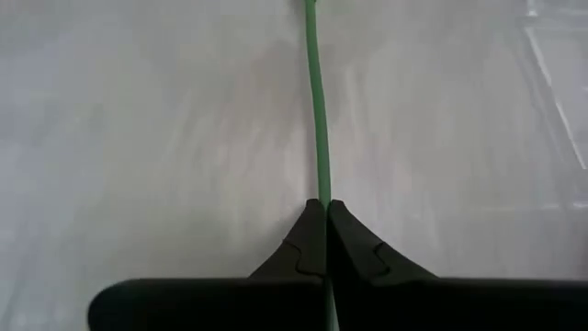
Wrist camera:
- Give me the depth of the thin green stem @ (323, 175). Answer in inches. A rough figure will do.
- 4 in
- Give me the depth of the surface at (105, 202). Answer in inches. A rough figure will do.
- 4 in
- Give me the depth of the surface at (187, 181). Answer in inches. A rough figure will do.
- 4 in
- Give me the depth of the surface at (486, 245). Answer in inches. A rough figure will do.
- 4 in
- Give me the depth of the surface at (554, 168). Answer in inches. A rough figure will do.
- 5 in
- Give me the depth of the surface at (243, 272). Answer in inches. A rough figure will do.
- 4 in
